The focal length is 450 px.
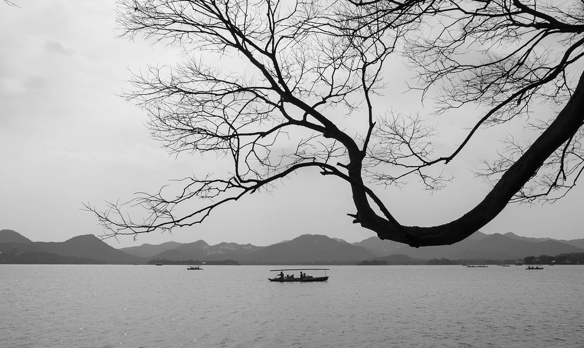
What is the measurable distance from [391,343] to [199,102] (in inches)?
1424

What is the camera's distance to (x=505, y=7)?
17.2 ft

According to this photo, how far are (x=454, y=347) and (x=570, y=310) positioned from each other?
38778mm

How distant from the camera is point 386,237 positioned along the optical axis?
473 centimetres

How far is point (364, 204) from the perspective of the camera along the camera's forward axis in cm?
472

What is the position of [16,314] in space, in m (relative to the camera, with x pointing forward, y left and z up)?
(62.09, 37.72, -19.24)

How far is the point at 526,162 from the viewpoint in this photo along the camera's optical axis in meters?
4.30

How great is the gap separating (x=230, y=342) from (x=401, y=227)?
3729 centimetres

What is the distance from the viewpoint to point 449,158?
5.12 m

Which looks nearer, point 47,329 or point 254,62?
point 254,62

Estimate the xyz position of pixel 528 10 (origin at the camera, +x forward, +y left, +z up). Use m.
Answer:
(5.00, -2.60, 1.79)

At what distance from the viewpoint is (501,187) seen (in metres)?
4.36

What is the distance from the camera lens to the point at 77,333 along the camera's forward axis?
4528cm

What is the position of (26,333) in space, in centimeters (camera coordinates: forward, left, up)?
(4569, 2670, -1598)

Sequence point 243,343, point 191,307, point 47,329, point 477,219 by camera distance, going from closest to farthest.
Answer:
point 477,219 → point 243,343 → point 47,329 → point 191,307

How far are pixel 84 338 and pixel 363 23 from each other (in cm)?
4564

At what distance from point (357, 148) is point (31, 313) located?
72342 millimetres

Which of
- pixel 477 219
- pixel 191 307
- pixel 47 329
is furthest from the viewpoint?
pixel 191 307

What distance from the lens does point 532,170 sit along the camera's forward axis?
4.30 metres

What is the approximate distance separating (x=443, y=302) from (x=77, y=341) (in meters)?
57.0

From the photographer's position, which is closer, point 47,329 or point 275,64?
point 275,64

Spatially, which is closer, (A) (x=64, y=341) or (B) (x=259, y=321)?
(A) (x=64, y=341)

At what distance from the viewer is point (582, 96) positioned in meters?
4.16
